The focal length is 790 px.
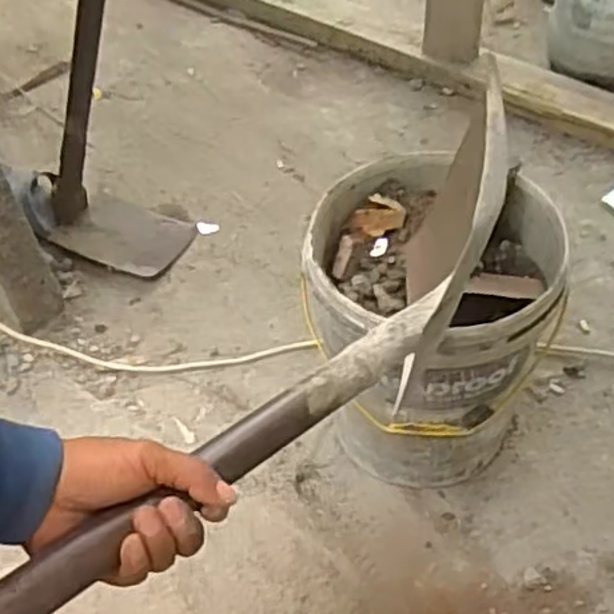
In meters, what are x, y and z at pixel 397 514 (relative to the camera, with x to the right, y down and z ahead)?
(0.128, 0.294, 1.090)

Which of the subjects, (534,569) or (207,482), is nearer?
(207,482)

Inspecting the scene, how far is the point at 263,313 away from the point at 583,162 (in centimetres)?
69.5

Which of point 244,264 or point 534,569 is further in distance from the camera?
point 244,264

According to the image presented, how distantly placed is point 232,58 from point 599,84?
2.611ft

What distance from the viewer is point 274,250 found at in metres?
1.460

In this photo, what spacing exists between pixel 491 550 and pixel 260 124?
1.017m

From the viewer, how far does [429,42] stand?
5.561 feet

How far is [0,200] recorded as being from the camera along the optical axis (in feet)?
3.752

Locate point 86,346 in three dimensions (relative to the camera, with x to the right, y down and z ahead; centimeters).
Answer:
(-35.9, 6.9, 131.9)

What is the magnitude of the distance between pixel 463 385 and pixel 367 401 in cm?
12.3

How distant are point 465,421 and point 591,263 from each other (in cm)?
54.0

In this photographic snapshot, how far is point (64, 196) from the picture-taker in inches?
60.00

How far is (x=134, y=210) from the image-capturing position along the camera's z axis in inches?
60.75

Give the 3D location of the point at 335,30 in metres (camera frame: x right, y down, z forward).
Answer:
(0.067, -0.602, 1.831)

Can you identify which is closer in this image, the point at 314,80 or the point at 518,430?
the point at 518,430

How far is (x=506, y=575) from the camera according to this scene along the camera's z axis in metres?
1.014

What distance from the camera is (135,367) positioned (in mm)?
1282

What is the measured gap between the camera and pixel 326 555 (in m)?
1.020

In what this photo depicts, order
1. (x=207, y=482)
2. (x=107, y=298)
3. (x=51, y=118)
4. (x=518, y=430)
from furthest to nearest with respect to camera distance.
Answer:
(x=51, y=118) → (x=107, y=298) → (x=518, y=430) → (x=207, y=482)

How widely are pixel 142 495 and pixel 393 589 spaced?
2.005ft

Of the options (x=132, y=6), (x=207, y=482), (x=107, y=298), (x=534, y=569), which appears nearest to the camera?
(x=207, y=482)

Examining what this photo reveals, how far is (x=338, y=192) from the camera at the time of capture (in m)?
1.003
